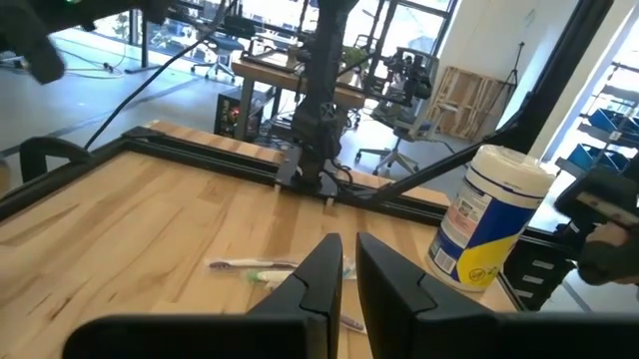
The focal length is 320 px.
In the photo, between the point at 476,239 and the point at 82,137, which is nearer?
the point at 476,239

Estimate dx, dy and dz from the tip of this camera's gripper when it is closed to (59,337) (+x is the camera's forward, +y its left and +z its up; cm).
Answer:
(18.5, 25.2, -12.4)

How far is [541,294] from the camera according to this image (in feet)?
2.355

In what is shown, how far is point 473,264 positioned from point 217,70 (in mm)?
4445

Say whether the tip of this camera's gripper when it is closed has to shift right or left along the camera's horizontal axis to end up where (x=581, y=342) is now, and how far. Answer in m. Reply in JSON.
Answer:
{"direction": "right", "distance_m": 0.019}

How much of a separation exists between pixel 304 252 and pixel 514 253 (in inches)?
18.99

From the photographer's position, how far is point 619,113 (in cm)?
357.5

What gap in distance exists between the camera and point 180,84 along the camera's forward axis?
3.838 meters

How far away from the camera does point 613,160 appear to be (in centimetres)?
356.8

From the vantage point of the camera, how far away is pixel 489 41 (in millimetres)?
4473

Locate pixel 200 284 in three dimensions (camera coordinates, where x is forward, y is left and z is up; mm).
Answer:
(389, 147, -124)

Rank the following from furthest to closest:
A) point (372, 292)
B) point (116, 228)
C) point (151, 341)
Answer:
point (116, 228)
point (372, 292)
point (151, 341)

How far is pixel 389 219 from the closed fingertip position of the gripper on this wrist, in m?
0.554

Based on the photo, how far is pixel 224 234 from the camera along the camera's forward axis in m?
0.480

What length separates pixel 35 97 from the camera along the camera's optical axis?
2.606 meters

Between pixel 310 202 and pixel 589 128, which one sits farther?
pixel 589 128

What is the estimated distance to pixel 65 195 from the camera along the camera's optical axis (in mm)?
467

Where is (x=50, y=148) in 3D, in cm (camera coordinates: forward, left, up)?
(50.8, 43.1, 5.5)

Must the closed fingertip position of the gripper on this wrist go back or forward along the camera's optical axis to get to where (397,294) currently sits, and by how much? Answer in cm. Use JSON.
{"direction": "back", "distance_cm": 4.4}

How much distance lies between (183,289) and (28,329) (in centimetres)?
13.6

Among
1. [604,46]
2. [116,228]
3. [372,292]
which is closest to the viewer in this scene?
[372,292]

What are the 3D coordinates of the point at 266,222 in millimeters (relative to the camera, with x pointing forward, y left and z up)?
(535, 92, -67)

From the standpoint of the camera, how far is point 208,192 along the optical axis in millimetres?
571

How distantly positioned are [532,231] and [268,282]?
0.629 meters

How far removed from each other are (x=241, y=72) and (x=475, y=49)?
158.28 inches

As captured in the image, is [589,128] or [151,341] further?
[589,128]

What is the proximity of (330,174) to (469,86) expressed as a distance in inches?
189.78
